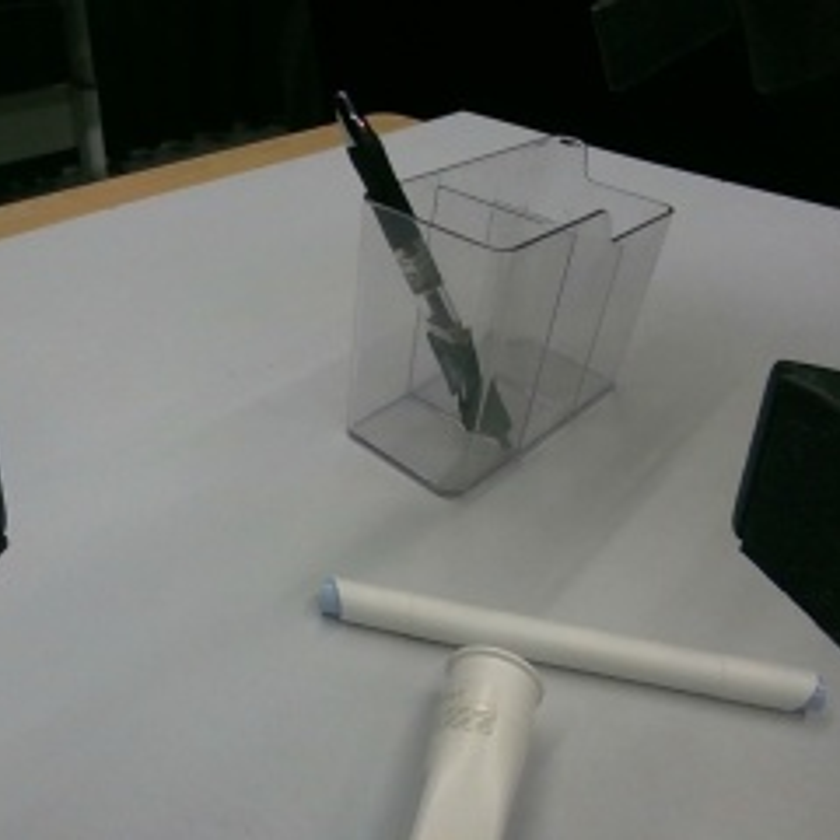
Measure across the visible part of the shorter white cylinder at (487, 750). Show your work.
Physical span ≈ 2.3 cm
Edges: (431, 738), (523, 759)
Apparent span = sqrt((523 - 431)^2 + (759 - 738)^2) = 94 px
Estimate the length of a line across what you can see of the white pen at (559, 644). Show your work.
Physical span ≈ 15.3 cm
Edges: (319, 597), (824, 697)
Apparent span = sqrt((824 - 319)^2 + (697 - 597)^2) = 515 px
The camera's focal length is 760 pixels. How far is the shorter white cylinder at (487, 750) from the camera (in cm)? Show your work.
Depth = focal length * physical span / apparent span = 760 * 2.3 / 94 = 18.6 cm
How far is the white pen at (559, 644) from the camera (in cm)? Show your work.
Depth = focal length * physical span / apparent span = 760 * 15.3 / 515 = 22.6 cm
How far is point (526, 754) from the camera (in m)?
0.192
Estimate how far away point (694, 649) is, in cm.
23.8
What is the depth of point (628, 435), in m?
0.328
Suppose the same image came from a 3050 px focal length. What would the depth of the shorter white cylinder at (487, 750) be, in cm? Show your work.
Depth = focal length * physical span / apparent span = 3050 * 2.3 / 94 = 74.6 cm
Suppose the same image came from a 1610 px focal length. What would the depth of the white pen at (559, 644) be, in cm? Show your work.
Depth = focal length * physical span / apparent span = 1610 * 15.3 / 515 = 47.8 cm
